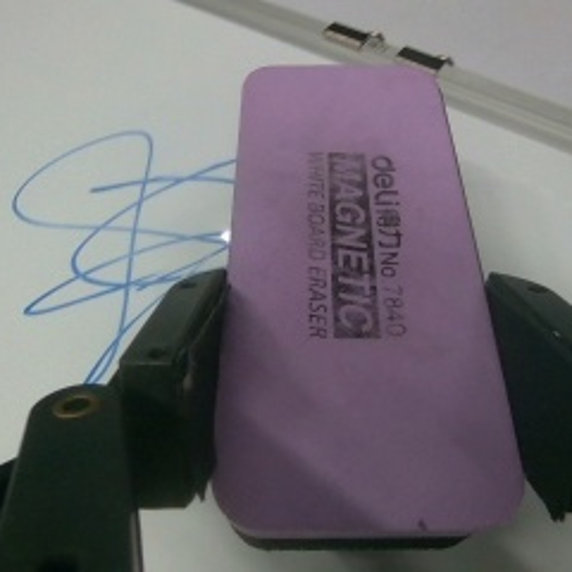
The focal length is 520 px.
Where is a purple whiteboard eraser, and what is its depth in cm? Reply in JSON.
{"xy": [365, 437], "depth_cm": 8.2}
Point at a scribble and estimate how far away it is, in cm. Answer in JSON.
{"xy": [134, 256], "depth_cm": 16.8}
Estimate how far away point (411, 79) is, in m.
0.137
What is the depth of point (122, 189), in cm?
18.3
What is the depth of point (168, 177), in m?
0.183
